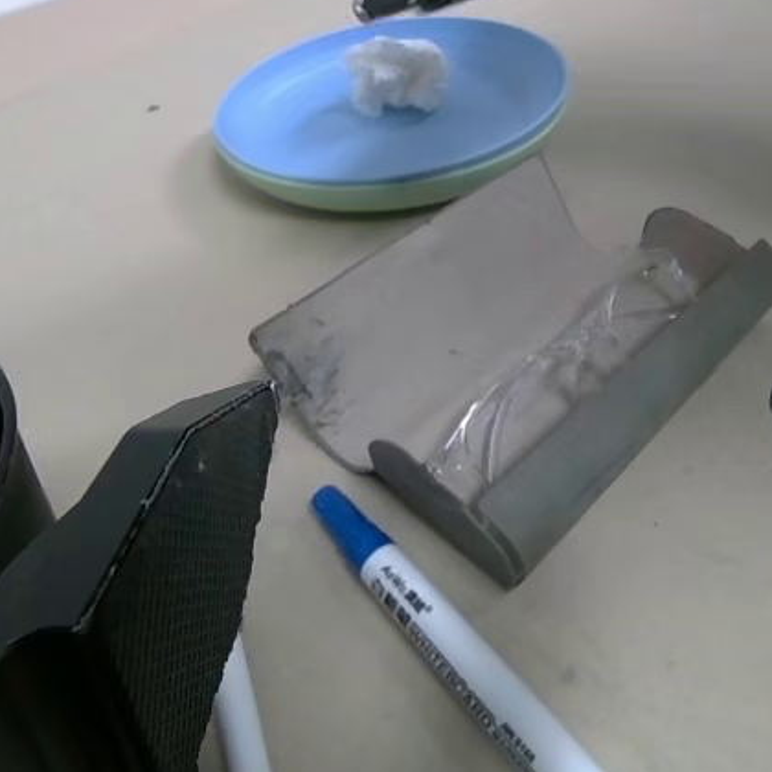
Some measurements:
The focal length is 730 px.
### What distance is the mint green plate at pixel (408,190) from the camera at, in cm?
33.2 cm

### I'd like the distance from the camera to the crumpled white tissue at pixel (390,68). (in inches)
15.5 in

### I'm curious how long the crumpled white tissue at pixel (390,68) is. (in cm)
5.3 cm

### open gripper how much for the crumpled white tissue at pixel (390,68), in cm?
3.7 cm

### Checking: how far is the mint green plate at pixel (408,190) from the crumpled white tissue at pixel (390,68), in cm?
10.1 cm

